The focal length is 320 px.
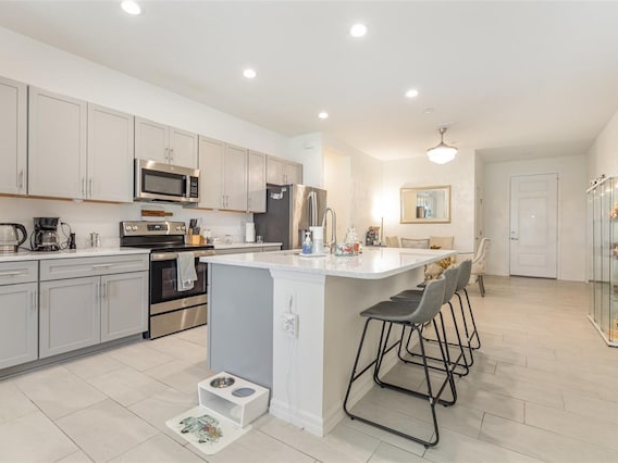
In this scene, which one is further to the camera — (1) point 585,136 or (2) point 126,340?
(1) point 585,136

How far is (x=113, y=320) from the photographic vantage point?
9.55 feet

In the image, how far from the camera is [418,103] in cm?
407

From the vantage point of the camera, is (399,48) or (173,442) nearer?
(173,442)

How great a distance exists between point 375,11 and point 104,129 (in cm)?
263

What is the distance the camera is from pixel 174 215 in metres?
3.97

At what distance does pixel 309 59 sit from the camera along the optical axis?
3.06 metres

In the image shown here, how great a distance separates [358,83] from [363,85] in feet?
0.28

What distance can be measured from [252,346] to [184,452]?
678 mm

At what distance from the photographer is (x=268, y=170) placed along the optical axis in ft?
16.2

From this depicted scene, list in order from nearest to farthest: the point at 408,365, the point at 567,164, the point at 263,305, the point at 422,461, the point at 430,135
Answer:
the point at 422,461 < the point at 263,305 < the point at 408,365 < the point at 430,135 < the point at 567,164

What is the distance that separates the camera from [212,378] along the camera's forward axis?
6.87 feet

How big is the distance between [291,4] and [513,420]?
121 inches

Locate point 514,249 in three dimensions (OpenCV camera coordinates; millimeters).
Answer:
(4796, 419, 7508)

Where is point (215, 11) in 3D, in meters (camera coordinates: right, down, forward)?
(-0.70, -1.65, 2.42)

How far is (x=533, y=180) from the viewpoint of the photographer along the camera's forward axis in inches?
288

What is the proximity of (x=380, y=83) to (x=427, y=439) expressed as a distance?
329cm

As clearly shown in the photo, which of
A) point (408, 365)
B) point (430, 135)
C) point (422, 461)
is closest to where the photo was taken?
point (422, 461)

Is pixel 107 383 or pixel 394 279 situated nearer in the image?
pixel 107 383

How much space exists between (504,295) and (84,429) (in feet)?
19.1

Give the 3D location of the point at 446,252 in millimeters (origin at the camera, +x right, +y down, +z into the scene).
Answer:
(1225, 188, 2861)

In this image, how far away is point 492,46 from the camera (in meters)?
2.77

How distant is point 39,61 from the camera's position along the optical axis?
2871 mm
